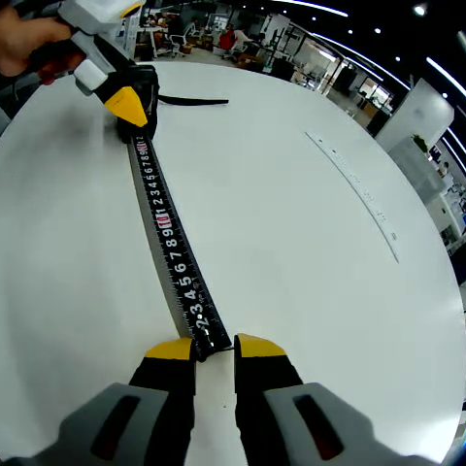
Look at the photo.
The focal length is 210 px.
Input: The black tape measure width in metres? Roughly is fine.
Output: 0.03 meters
